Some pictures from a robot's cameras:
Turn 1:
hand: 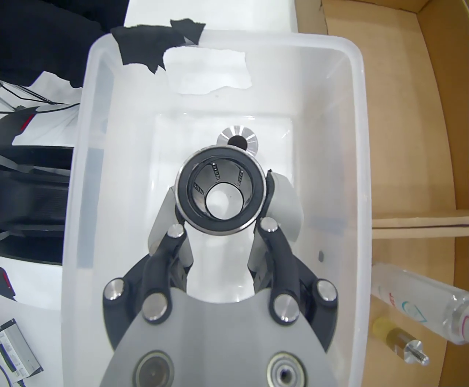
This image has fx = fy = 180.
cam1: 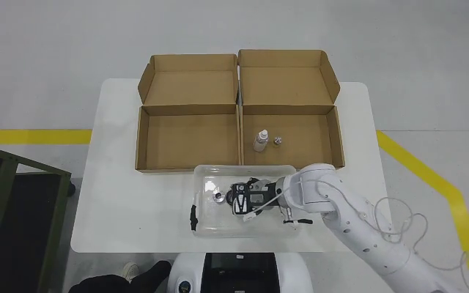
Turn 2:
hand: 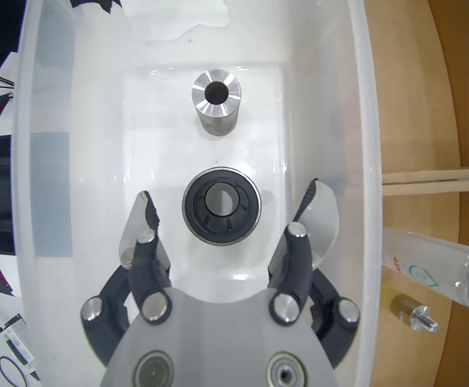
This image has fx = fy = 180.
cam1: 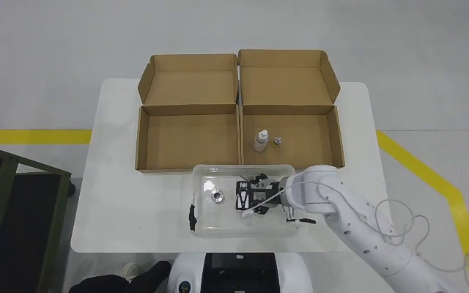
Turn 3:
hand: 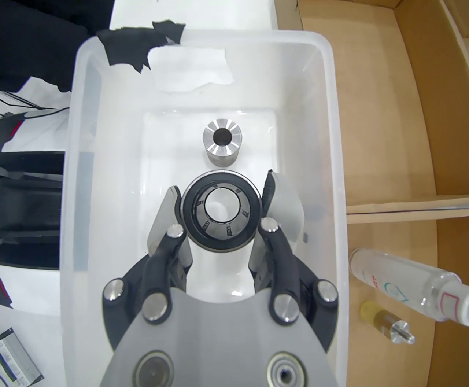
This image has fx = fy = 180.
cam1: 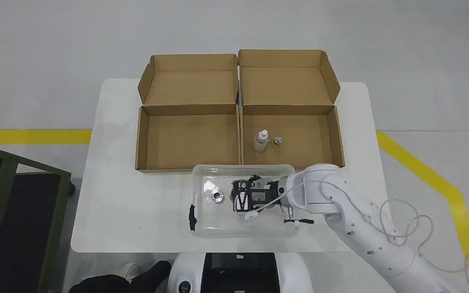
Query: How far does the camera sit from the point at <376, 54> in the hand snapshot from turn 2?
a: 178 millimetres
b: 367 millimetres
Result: a: 178 millimetres
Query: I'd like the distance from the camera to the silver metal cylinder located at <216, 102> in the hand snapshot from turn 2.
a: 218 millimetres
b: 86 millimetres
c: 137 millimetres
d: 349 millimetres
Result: c: 137 millimetres
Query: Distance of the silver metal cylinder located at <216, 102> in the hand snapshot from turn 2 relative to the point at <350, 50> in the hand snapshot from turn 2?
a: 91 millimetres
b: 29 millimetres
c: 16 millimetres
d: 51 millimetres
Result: a: 91 millimetres
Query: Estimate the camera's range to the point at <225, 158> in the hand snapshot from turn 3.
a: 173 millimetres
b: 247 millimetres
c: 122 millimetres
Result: a: 173 millimetres
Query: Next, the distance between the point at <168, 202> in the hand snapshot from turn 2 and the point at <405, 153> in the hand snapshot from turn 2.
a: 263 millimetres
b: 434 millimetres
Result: a: 263 millimetres
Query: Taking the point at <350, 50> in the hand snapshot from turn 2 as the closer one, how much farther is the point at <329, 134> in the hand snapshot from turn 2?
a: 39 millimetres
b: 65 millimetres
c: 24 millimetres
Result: c: 24 millimetres
